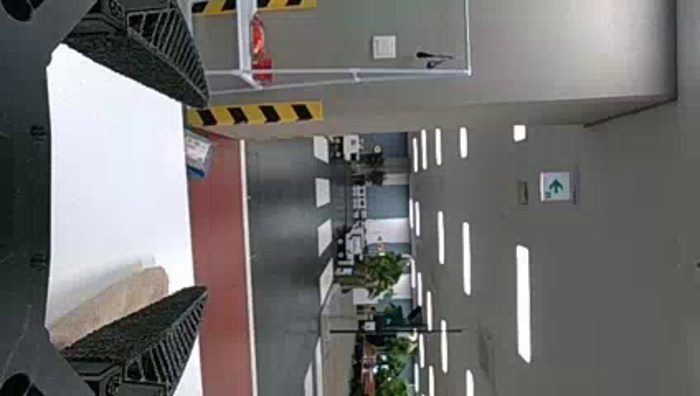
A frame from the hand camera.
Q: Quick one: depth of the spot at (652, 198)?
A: 6.8 feet.
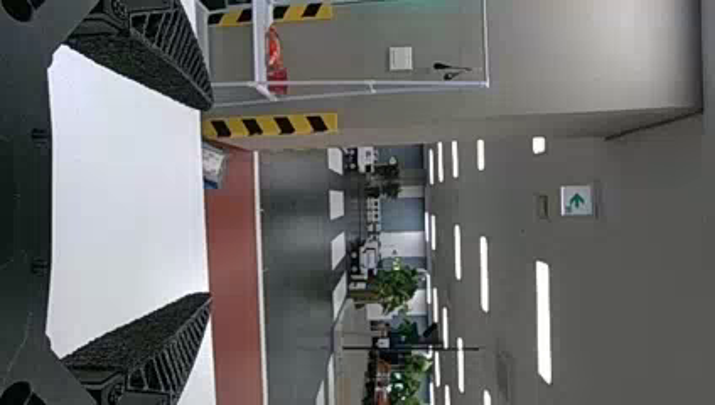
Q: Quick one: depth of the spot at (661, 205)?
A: 7.1 feet.
